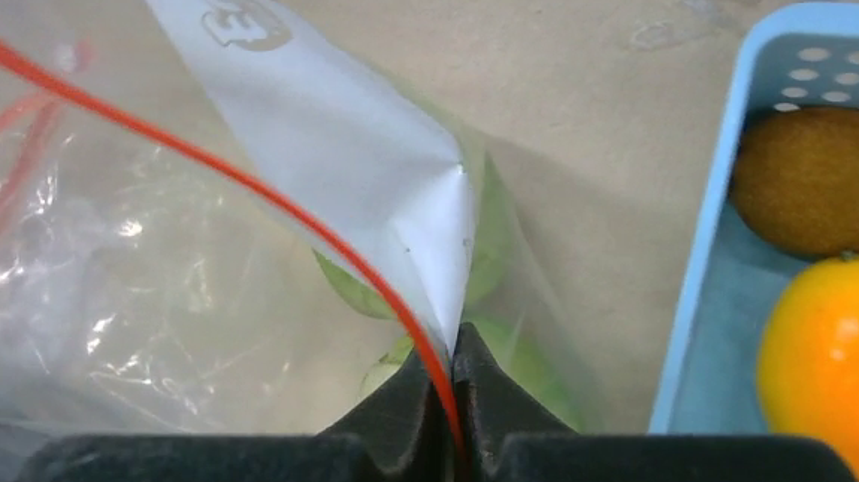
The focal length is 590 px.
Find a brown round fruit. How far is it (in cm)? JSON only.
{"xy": [828, 176], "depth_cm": 21.4}
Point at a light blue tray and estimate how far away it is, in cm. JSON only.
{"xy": [814, 52], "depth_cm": 19.8}
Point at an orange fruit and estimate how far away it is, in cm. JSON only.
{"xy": [841, 346], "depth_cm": 20.5}
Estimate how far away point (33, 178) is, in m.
0.413
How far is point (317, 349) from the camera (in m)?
0.337
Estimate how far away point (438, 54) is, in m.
0.324
